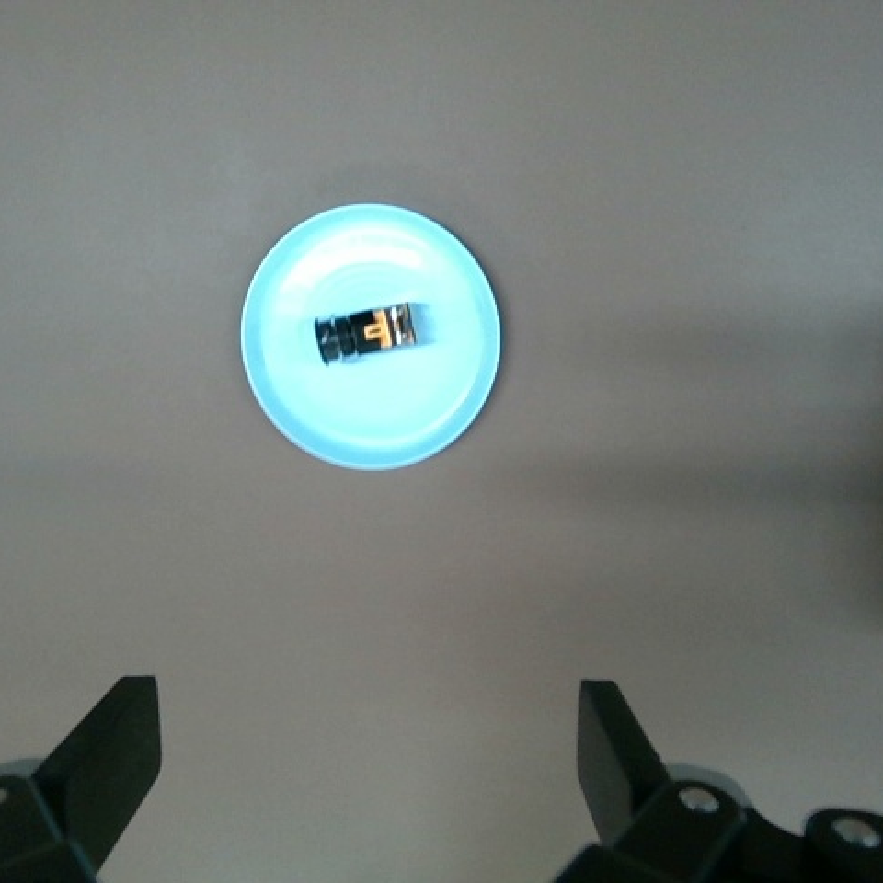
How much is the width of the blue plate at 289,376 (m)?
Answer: Maybe 0.184m.
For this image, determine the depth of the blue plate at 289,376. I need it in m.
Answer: Maybe 0.522m.
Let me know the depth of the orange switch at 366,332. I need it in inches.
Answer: Estimated at 18.9in.
